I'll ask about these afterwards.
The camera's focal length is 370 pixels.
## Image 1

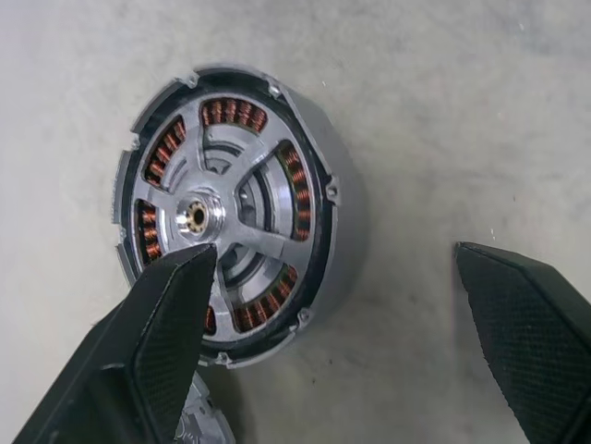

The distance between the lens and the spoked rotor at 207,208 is 0.105 m.
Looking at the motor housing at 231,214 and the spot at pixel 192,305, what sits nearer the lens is the spot at pixel 192,305.
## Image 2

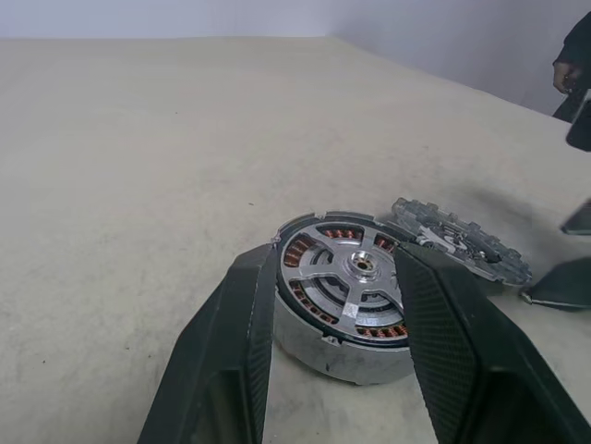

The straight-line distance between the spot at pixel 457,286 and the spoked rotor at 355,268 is 0.085 m.
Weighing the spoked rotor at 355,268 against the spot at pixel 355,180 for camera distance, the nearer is the spoked rotor at 355,268.
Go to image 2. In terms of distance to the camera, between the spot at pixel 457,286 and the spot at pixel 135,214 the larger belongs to the spot at pixel 135,214.
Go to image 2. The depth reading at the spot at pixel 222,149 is 0.294 m.
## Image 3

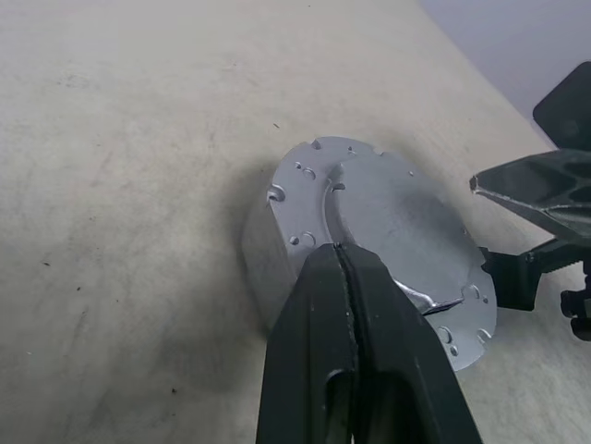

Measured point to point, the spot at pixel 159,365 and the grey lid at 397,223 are 0.089 m apart.
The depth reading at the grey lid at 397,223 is 0.129 m.
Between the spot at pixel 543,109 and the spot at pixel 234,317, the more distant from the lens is the spot at pixel 543,109.
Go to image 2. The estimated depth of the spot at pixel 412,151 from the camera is 0.347 m.
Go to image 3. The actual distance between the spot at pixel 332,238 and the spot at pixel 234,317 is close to 0.044 m.
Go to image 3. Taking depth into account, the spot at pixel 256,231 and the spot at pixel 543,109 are 0.150 m apart.
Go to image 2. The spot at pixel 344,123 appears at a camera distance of 0.381 m.
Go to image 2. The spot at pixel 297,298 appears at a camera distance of 0.140 m.
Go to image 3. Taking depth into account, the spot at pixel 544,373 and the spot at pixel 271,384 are 0.190 m apart.
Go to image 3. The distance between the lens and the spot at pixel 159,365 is 0.104 m.
